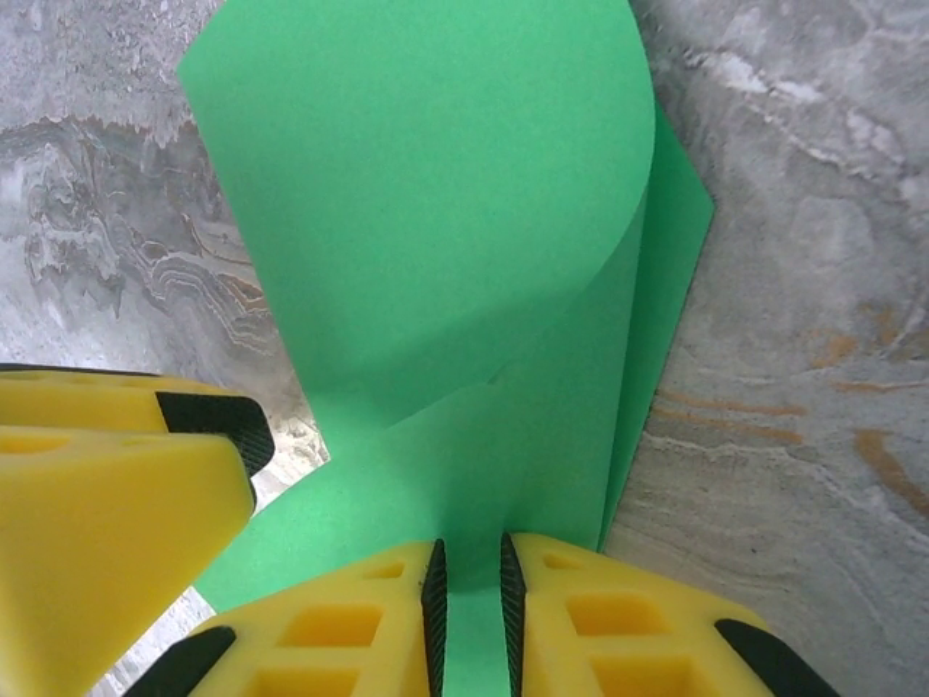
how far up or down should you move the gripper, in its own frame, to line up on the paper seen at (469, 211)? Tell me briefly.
5.2 cm up.
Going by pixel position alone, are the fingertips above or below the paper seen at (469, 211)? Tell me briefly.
In the photo, the fingertips are below the paper seen at (469, 211).
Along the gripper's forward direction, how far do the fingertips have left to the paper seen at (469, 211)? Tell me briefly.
2.9 cm from the fingertips.
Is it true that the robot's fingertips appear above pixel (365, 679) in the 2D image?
Yes.
